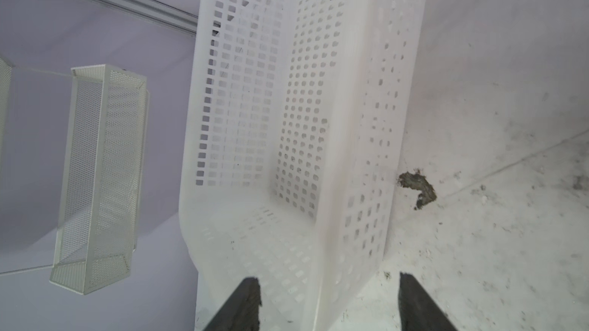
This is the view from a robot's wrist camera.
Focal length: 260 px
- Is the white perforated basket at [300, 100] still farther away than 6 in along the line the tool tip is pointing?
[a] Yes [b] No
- [a] Yes
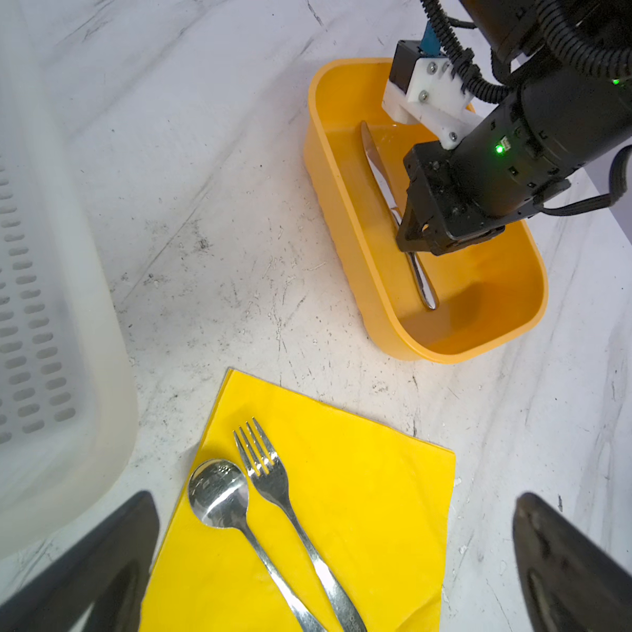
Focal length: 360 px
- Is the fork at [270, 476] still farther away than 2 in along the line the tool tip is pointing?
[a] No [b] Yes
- [b] Yes
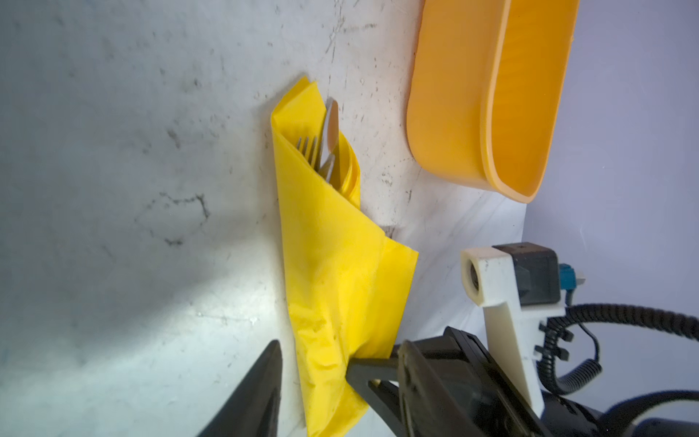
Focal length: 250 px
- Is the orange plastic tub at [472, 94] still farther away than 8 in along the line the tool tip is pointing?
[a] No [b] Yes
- [a] No
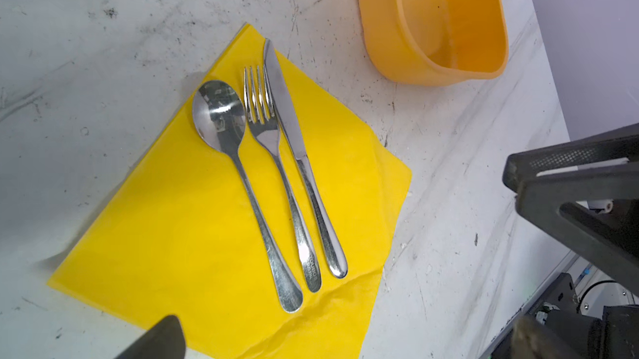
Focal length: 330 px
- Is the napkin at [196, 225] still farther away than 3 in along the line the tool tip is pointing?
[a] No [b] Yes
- [b] Yes
